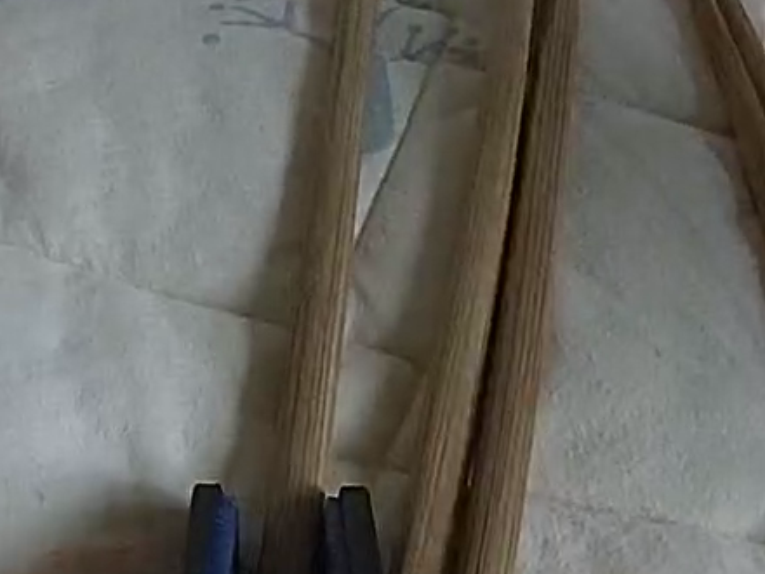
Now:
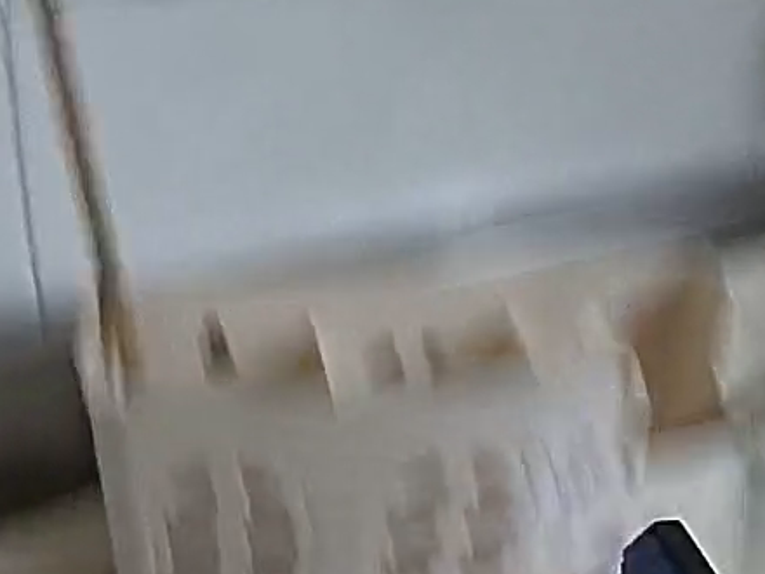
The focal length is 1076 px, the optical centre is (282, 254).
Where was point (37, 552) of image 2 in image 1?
out of view
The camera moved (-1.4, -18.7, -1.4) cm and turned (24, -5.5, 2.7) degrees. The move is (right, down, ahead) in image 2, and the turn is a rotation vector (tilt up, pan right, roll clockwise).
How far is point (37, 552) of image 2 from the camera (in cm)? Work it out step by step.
Same point in image 1: out of view, so can't triangulate
Estimated depth ≈ 34.4 cm
